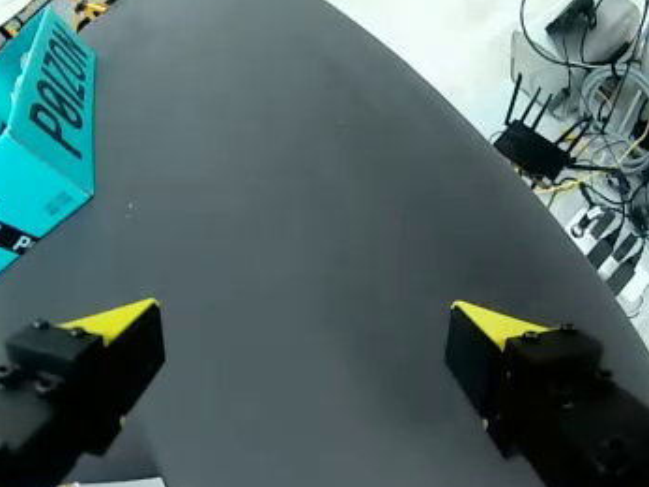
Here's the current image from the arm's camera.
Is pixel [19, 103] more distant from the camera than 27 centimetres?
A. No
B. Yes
B
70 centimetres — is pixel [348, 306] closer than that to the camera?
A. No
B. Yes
B
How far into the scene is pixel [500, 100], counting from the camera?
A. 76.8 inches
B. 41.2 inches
B
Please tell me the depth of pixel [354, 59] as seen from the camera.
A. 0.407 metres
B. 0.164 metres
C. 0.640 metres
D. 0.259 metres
A
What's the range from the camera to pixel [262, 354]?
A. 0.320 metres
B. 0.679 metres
A
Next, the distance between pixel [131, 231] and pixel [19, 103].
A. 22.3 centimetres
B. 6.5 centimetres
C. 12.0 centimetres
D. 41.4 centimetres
A
